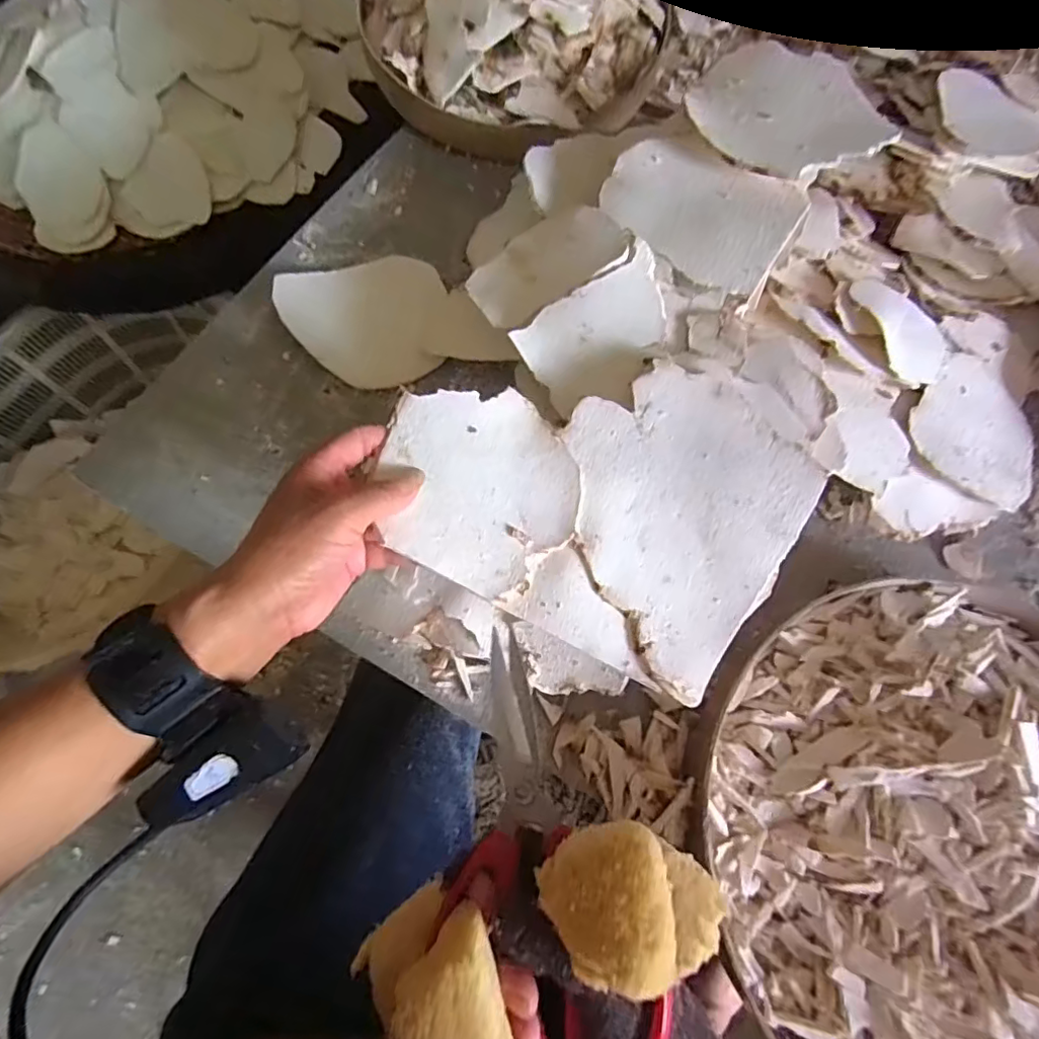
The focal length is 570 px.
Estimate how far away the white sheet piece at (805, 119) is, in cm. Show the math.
Endpoints: (735, 50), (831, 167)
Real size ≈ 12.0 cm
Size in the image = √((831 - 735)² + (167 - 50)²) = 151 px
Distance from the camera = focal length · real size / size in the image = 570 · 12.0 / 151 = 45.3 cm
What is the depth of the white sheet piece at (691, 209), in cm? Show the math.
Endpoints: (604, 181), (784, 248)
Real size ≈ 14.4 cm
Size in the image = √((784 - 604)² + (248 - 181)²) = 192 px
Distance from the camera = focal length · real size / size in the image = 570 · 14.4 / 192 = 42.8 cm
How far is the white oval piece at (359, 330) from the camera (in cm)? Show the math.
Endpoints: (272, 296), (445, 296)
Real size ≈ 14.4 cm
Size in the image = 445 - 272 = 173 px
Distance from the camera = focal length · real size / size in the image = 570 · 14.4 / 173 = 47.4 cm
